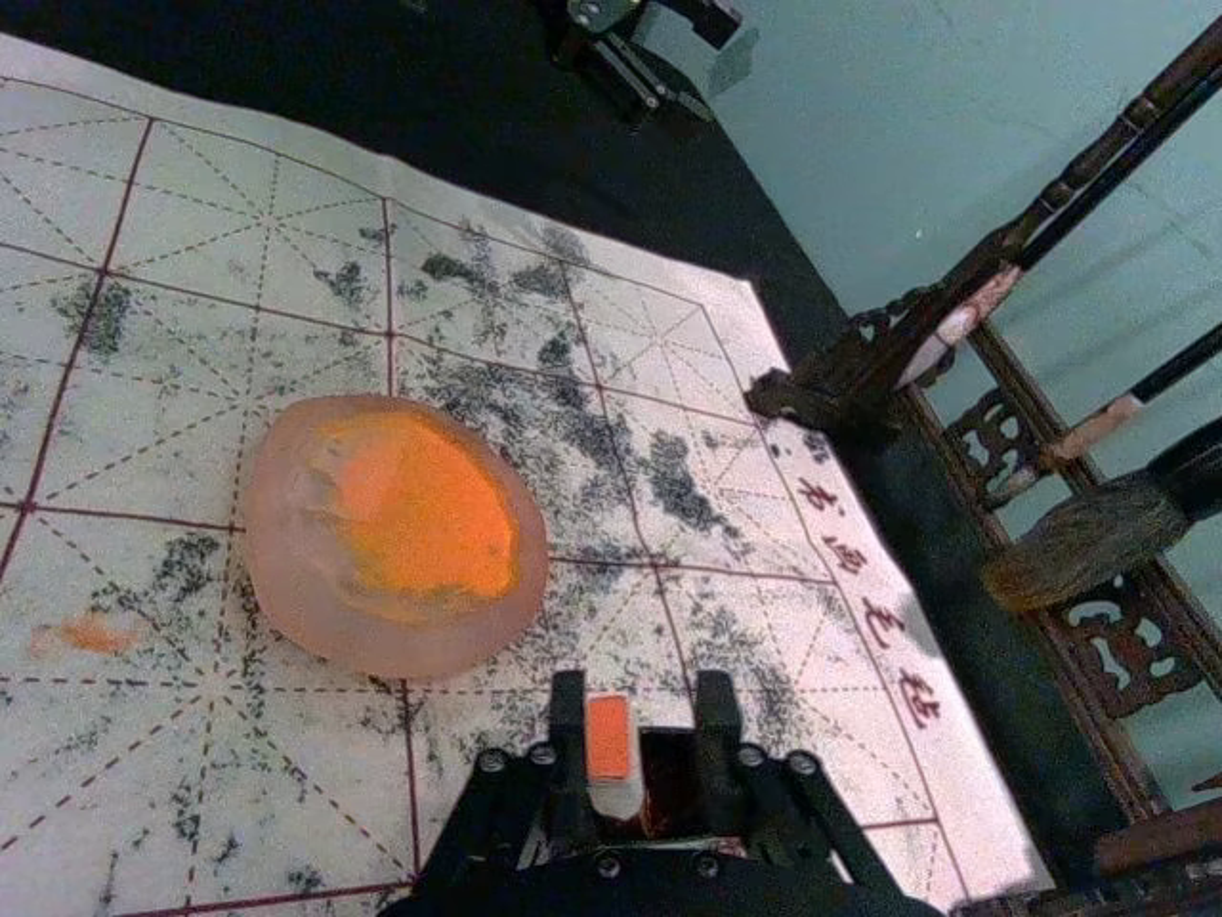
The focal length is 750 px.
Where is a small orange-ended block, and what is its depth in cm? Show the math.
Position in the image: (604, 711)
Opposite edges: (608, 696), (608, 778)
Apparent span = 778 - 696 = 82 px
True span ≈ 1.5 cm
Depth = focal length × true span / apparent span = 750 × 1.5 / 82 = 13.7 cm
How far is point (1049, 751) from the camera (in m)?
0.335
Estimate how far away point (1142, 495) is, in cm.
25.0
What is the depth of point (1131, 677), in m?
0.267
